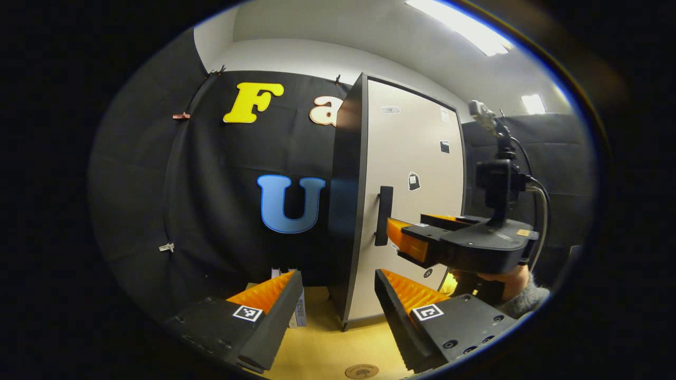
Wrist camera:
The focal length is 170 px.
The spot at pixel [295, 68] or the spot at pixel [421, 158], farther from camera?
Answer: spot at pixel [295, 68]
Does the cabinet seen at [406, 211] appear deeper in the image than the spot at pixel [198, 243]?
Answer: No.
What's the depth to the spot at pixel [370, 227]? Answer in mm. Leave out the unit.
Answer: 367
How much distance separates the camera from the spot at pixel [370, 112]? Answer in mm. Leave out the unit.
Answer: 362
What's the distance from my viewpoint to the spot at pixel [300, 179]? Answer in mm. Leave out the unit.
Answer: 768
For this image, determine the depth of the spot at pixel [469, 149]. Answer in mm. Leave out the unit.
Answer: 1041
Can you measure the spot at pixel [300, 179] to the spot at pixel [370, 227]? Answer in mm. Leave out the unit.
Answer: 495
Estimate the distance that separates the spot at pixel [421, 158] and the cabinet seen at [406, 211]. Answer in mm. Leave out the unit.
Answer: 161
